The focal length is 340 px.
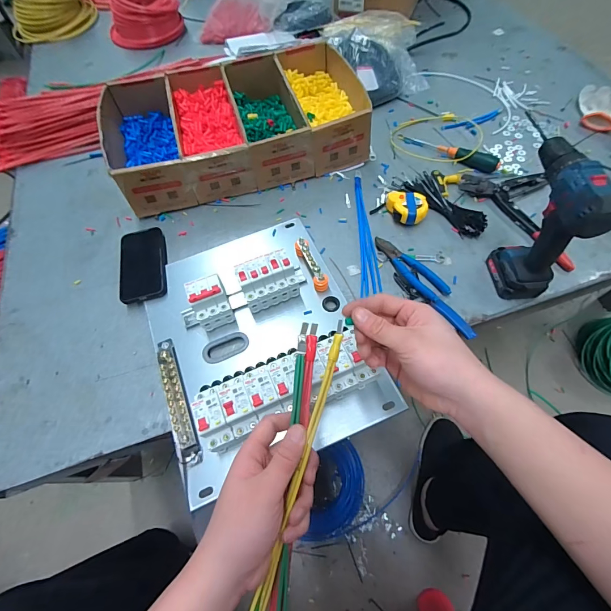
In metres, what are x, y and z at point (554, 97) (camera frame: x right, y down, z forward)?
(0.647, -0.541, 0.875)

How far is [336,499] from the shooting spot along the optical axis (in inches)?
32.66

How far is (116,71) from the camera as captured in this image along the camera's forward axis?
1.11 metres

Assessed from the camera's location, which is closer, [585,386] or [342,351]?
[342,351]

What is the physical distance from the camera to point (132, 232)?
0.71 m

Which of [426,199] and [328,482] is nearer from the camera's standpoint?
[426,199]

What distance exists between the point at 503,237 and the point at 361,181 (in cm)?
30.9

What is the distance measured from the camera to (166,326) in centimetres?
57.4

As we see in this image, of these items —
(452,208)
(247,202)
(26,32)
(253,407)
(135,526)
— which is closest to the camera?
(253,407)

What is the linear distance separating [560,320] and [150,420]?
121.1 cm

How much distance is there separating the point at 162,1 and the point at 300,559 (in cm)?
170.2

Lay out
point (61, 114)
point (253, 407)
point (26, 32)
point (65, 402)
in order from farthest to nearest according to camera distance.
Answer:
point (26, 32)
point (61, 114)
point (65, 402)
point (253, 407)

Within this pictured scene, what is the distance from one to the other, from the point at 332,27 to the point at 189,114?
632 mm

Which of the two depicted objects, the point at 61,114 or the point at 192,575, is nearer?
the point at 192,575

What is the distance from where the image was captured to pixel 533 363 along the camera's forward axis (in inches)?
39.37

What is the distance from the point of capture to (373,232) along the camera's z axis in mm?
668

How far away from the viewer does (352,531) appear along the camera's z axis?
0.80 metres

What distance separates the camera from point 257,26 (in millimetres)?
1083

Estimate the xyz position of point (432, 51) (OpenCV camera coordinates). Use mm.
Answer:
(390, -777, 1030)

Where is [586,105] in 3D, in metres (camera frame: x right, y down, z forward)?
(0.699, -0.497, 0.834)

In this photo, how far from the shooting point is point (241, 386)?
44.9 cm

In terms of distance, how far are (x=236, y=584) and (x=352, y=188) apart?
2.240 ft

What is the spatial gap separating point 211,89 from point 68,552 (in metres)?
1.14
